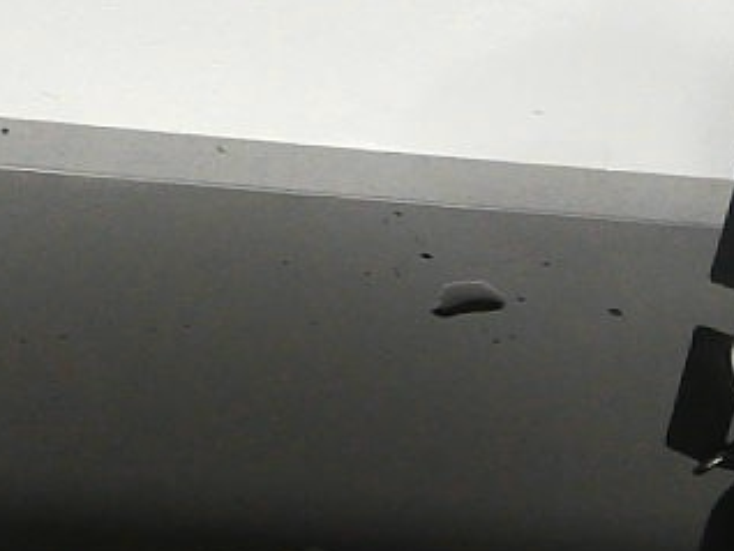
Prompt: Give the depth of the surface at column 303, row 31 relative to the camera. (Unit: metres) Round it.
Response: 0.54 m

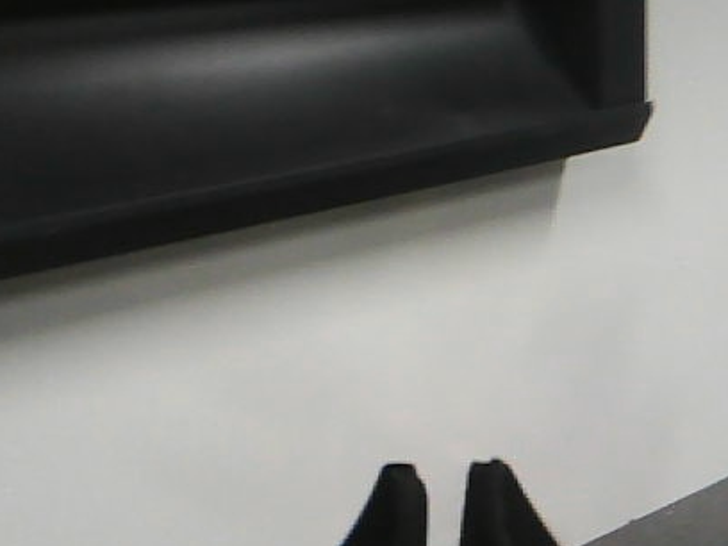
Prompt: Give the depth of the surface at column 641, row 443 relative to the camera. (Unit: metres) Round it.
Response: 0.63 m

